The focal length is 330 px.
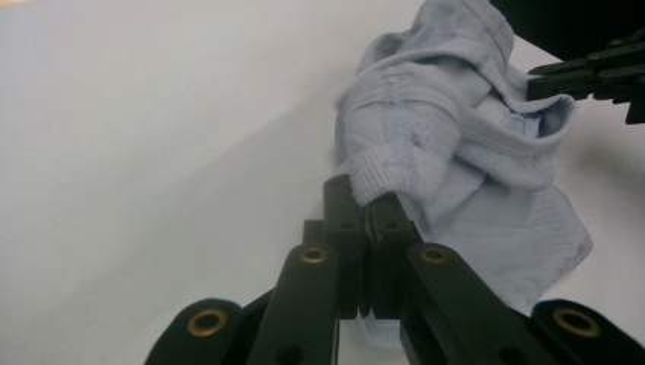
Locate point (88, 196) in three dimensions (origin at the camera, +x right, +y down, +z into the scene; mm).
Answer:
(-132, 8, 185)

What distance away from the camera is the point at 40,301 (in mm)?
151

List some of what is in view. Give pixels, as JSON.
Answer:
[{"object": "garment", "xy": [457, 152]}]

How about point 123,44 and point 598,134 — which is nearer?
point 123,44

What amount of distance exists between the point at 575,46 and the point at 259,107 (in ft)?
1.862

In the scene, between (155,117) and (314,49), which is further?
(314,49)

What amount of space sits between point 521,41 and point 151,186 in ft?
1.498

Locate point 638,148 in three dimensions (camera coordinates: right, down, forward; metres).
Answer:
(0.335, -0.037, 0.349)

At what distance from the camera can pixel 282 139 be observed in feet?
0.795

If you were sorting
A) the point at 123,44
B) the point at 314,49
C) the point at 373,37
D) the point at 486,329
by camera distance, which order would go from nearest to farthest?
the point at 486,329, the point at 123,44, the point at 314,49, the point at 373,37

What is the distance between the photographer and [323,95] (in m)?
0.282

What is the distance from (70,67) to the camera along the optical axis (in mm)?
236

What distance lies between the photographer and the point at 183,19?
0.299m

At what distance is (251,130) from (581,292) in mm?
257

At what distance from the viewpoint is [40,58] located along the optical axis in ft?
0.769

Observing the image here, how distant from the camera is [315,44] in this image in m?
0.324

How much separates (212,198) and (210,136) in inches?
2.02

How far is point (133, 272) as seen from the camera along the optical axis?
167mm
